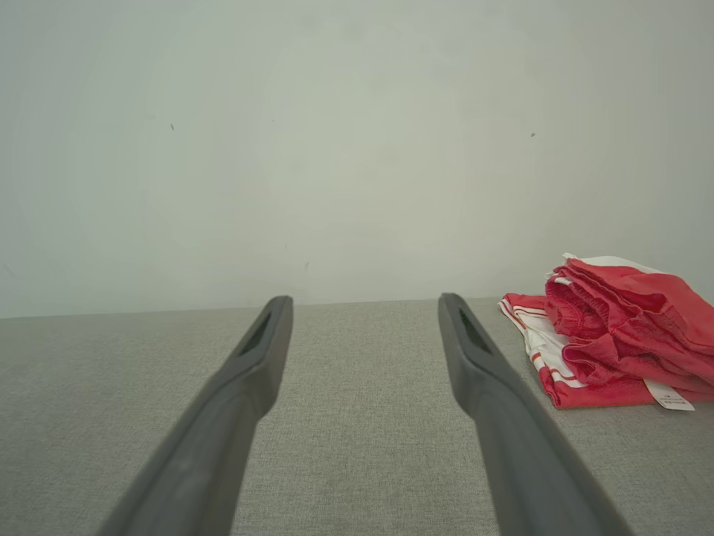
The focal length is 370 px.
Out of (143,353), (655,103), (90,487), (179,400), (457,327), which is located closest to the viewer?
(457,327)

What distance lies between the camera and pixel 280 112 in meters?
0.598

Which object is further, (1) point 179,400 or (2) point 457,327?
(1) point 179,400

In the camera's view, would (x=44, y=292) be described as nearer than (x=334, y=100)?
No

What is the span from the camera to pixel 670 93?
0.543m

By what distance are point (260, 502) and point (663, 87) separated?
0.758m

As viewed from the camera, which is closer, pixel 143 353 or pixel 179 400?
pixel 179 400

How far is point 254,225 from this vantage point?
656mm

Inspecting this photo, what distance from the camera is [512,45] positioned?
21.42 inches

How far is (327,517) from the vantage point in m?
0.207

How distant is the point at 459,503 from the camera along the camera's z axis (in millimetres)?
208

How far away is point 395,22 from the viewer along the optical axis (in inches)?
21.59

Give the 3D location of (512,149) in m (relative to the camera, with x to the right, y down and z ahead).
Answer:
(0.252, -0.192, 0.586)

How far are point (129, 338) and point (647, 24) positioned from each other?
0.827m

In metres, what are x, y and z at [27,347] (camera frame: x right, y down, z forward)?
(-0.391, 0.094, 0.434)

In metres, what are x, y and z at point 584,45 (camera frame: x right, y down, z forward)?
(0.339, -0.332, 0.536)

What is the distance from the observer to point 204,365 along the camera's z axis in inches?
14.19

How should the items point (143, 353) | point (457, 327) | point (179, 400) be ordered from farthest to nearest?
1. point (143, 353)
2. point (179, 400)
3. point (457, 327)

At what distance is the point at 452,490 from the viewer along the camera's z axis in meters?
0.216

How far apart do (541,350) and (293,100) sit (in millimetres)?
507

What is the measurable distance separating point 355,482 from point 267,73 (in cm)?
57.8

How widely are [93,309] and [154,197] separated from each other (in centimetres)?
27.6

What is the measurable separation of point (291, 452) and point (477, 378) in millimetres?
215
